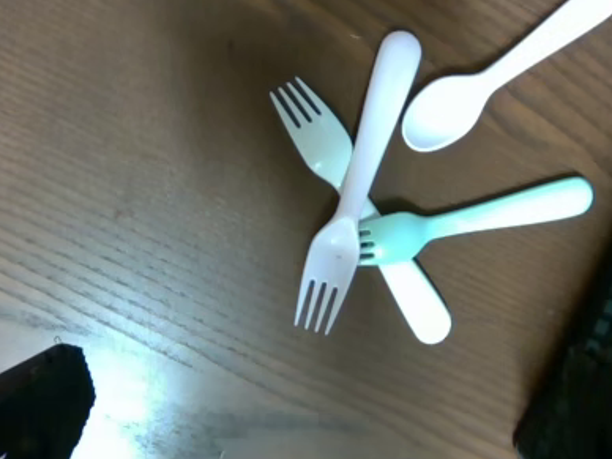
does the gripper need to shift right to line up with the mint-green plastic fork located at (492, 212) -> Yes
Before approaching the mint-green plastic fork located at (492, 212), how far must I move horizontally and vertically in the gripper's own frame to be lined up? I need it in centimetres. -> Move 9.7 centimetres to the right and 6.4 centimetres down.
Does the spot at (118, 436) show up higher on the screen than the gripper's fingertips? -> No.
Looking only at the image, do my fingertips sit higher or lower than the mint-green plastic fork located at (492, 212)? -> In the image, the fingertips appear lower than the mint-green plastic fork located at (492, 212).
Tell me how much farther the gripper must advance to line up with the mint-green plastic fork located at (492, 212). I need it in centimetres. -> 18.2 centimetres from the fingertips.
